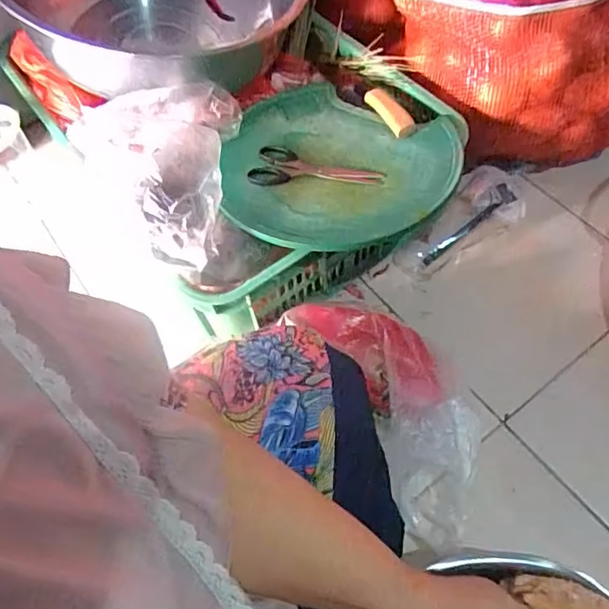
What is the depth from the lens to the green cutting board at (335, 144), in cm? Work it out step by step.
Opposite edges: (221, 166), (463, 166)
Actual size across the line of sight ≈ 28.2 cm
Apparent size = 463 − 221 = 242 px
Focal length ≈ 530 px
Distance from the camera = focal length × actual size ÷ apparent size = 530 × 28.2 ÷ 242 = 61.8 cm
